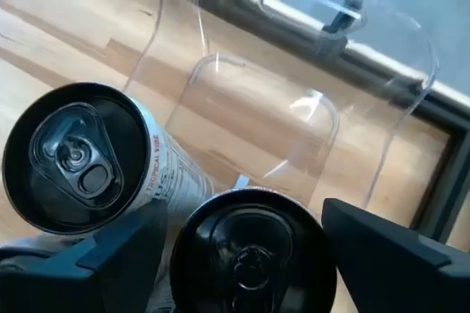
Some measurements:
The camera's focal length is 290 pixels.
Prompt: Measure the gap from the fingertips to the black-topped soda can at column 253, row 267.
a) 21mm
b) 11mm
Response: a

